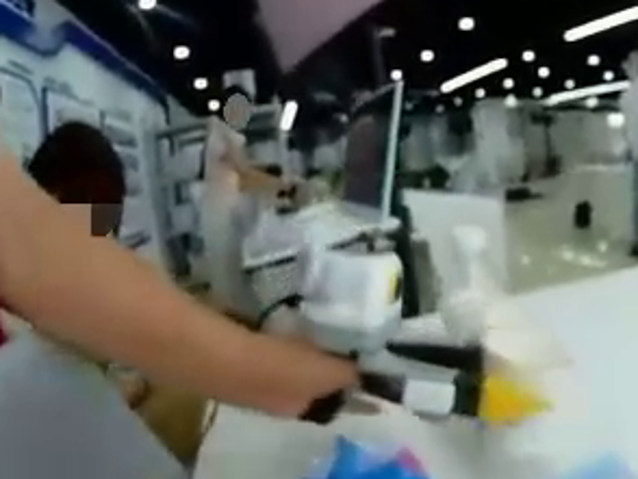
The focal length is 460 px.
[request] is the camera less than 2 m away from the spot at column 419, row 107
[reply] No
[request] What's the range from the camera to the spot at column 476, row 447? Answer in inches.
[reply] That's 13.7 in.
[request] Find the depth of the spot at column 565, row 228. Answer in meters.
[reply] Approximately 4.657 m.
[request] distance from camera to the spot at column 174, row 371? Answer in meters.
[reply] Depth: 0.308 m.
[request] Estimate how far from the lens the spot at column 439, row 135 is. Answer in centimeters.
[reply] I'd say 528.3 cm.
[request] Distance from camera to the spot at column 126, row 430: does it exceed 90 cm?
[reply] No
